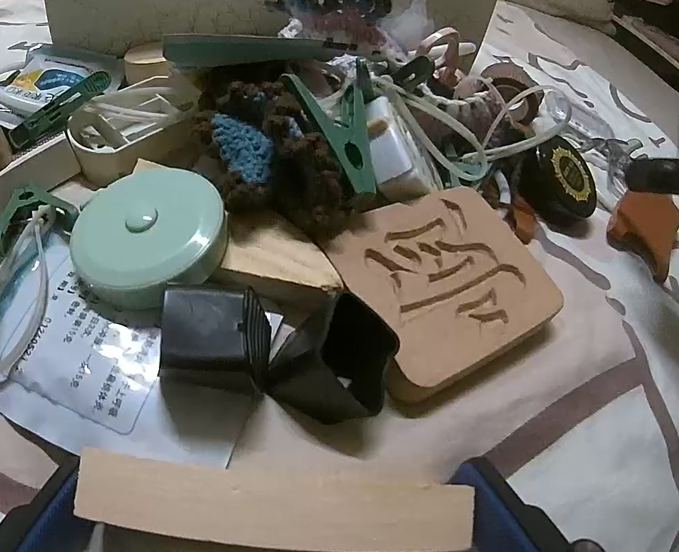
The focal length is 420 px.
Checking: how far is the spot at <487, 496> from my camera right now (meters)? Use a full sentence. From the viewpoint of this photo, the spot at <487, 496> is 0.087 meters away.
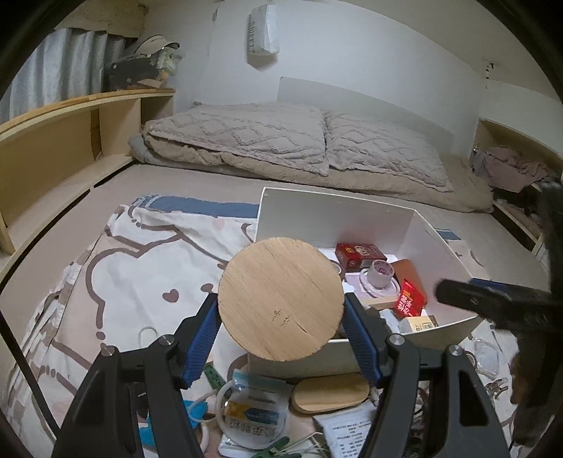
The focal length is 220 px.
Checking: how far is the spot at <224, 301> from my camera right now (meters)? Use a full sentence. From the viewpoint of this photo, the spot at <224, 301> is 0.100 meters away.
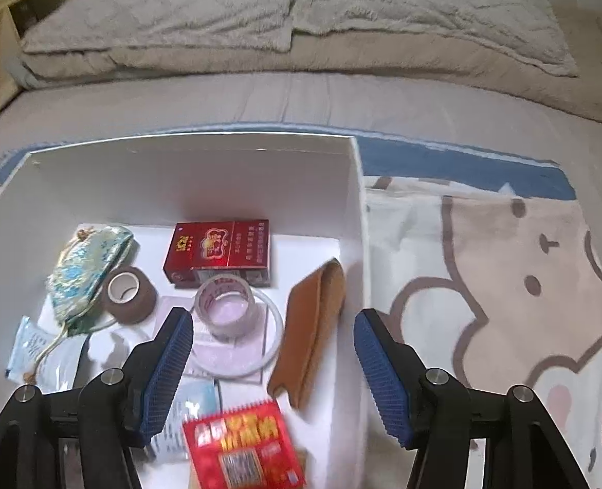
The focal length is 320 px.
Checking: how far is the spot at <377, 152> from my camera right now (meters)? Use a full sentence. From the viewpoint of this photo, the spot at <377, 152> is 0.370 meters away.
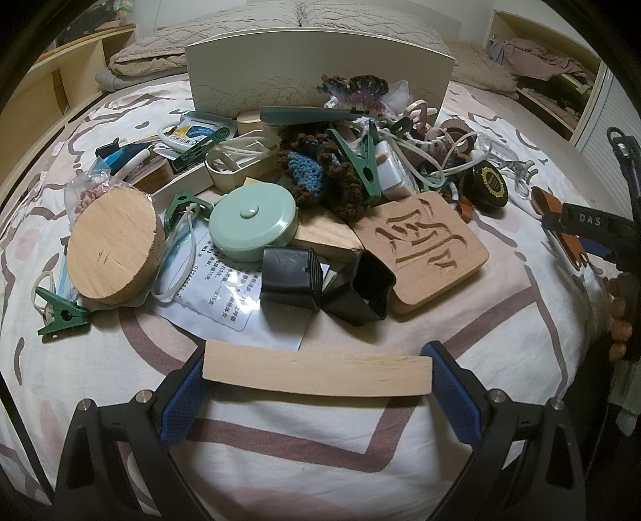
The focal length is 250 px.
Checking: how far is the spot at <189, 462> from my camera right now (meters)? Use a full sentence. From the viewpoint of this photo, the spot at <189, 462> is 0.070 meters away.
